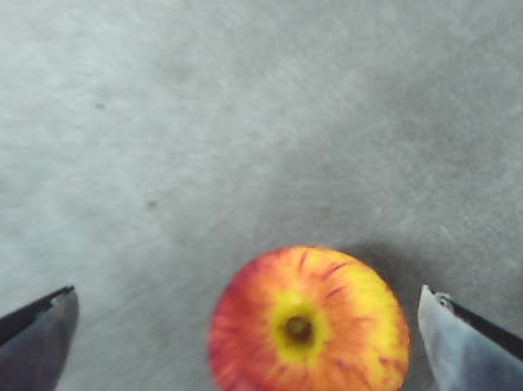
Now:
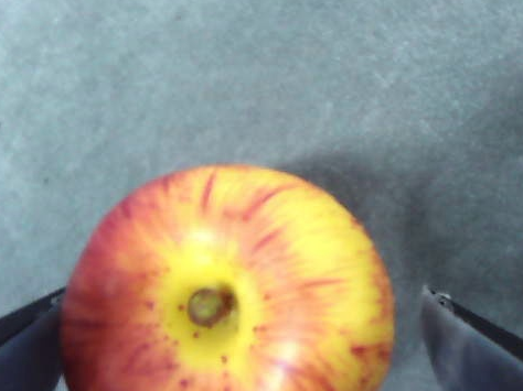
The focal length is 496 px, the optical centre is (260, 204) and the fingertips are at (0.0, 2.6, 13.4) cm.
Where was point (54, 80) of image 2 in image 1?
[195, 177]
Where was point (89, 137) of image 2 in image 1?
[214, 216]
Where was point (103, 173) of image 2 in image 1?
[221, 240]
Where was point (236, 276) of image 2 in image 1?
[315, 310]
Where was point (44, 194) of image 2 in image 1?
[180, 251]
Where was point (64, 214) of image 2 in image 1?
[192, 266]
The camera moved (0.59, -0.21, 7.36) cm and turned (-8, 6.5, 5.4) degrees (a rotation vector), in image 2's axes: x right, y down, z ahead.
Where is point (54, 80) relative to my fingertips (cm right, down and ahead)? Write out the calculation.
Match in image 1: (195, 177)
Lens distortion: small
Without the rotation = (195, 177) rotated by (8, -6.5, -5.4) degrees = (129, 114)
Shift in x = 129 - 54 = 75 px
Pixels from centre = 129 - 260 = -131 px
Depth = (focal length * move right - pixels from centre * move ahead) / shift = (496 * 0.59 - (-131) * 7.36) / 75 = (292.64 - (-964.16)) / 75 = 1256.8 / 75 = 16.8 cm
Right of the camera = (x - centre x) * depth / focal length = (54 - 260) * 16.8 / 496 = -7.0 cm
Down from the camera = (y - centre y) * depth / focal length = (80 - 204) * 16.8 / 496 = -4.2 cm
Offset = (right, down, depth) - fingertips = (-7.0, -4.2, 16.8) - (0.0, 2.6, 13.4) = (-7.0, -6.8, 3.4) cm
Would closing now pinch that exact spot? no
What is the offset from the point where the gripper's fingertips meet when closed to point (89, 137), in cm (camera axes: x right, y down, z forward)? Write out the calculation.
Match in image 1: (214, 216)
Lens distortion: small
Without the rotation = (214, 216) rotated by (8, -6.5, -5.4) degrees = (154, 153)
Shift in x = 154 - 89 = 65 px
Pixels from centre = 154 - 260 = -106 px
Depth = (focal length * move right - pixels from centre * move ahead) / shift = (496 * 0.59 - (-106) * 7.36) / 65 = (292.64 - (-780.16)) / 65 = 1072.8 / 65 = 16.5 cm
Right of the camera = (x - centre x) * depth / focal length = (89 - 260) * 16.5 / 496 = -5.7 cm
Down from the camera = (y - centre y) * depth / focal length = (137 - 204) * 16.5 / 496 = -2.2 cm
Offset = (right, down, depth) - fingertips = (-5.7, -2.2, 16.5) - (0.0, 2.6, 13.4) = (-5.7, -4.8, 3.1) cm
Would closing now pinch that exact spot? no
